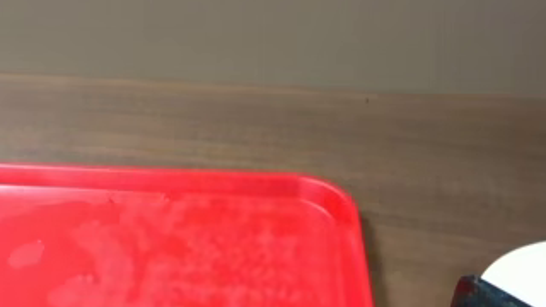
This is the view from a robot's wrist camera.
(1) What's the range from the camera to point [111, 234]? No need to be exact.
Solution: It's 40 centimeters away.
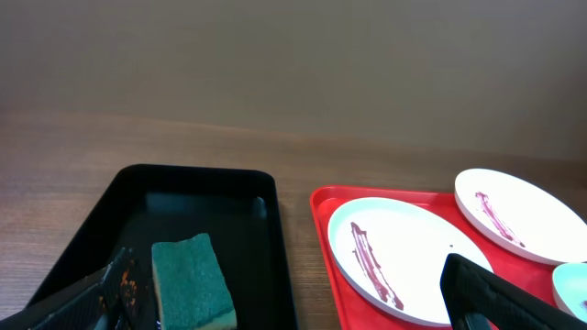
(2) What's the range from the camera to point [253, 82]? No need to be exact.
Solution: It's 56 centimeters away.
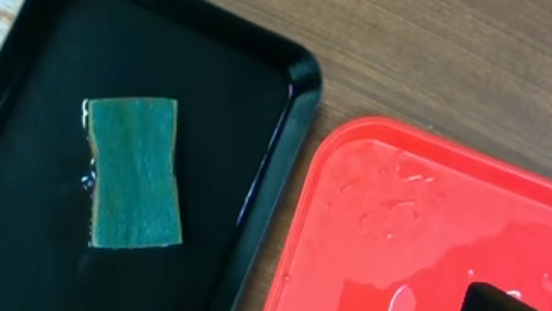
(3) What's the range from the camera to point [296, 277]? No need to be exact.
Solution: It's 38 centimeters away.
